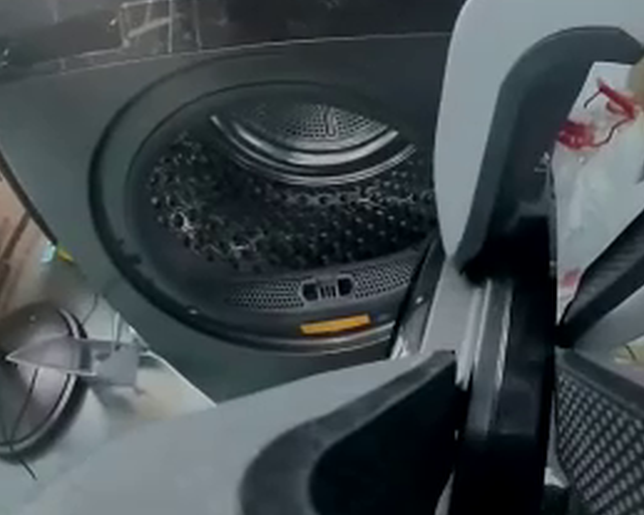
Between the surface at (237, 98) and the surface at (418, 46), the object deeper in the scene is the surface at (237, 98).
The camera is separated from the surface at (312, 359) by 65 cm.
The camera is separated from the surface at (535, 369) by 9 cm.
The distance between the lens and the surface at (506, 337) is 9 cm.
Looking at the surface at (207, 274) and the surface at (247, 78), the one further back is the surface at (207, 274).
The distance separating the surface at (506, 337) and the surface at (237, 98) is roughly 30 cm.
